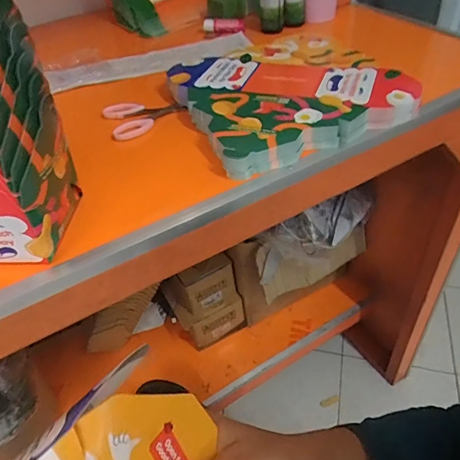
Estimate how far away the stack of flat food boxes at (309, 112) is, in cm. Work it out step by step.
Endpoints: (196, 126), (413, 77)
True size ~ 27.0 cm
Size in the image = sqrt((413 - 196)**2 + (126 - 77)**2) = 222 px
Focal length ~ 420 px
Distance from the camera = focal length * true size / size in the image = 420 * 27.0 / 222 = 51.1 cm
